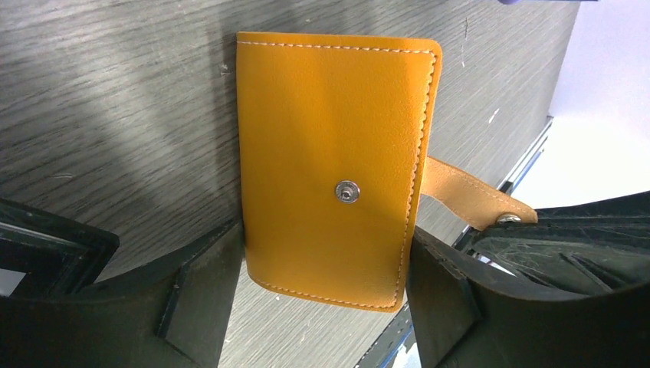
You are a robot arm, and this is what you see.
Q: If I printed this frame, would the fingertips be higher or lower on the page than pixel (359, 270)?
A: higher
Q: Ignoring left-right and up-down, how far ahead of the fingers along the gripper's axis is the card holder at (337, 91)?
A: ~1.2 cm
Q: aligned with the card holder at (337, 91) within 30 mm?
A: no
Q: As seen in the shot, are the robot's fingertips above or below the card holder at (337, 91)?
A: below
